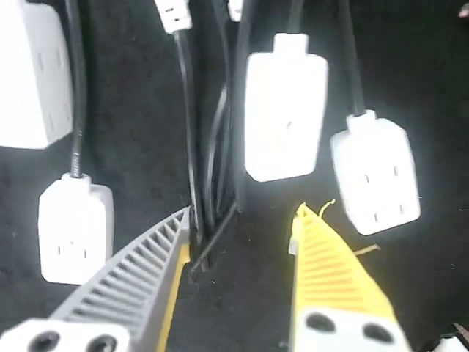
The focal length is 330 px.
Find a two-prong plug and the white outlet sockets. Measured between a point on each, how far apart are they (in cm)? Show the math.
Two-prong plug: at (174, 13), depth ≈ 12.5 cm
White outlet sockets: at (286, 110), depth ≈ 12.7 cm
Difference across the image ≈ 5.5 cm
Depth difference = 12.7 − 12.5 = 0.2 cm
Distance = √(difference across the image² + depth difference²) = √(5.5² + 0.2²) = 5.5 cm
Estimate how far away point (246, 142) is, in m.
0.14
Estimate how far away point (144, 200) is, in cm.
16.8
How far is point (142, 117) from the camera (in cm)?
14.9
